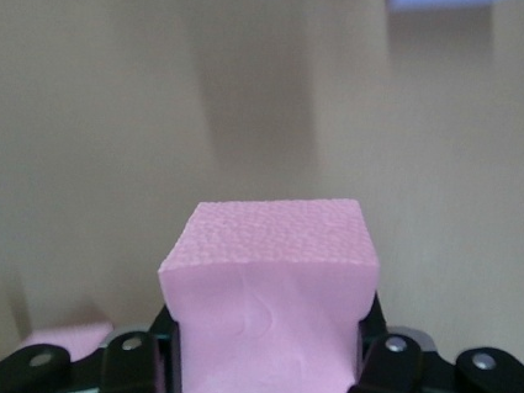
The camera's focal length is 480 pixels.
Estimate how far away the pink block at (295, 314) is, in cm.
13.1
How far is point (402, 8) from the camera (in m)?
0.281
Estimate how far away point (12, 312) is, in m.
0.335
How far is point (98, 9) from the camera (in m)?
0.293
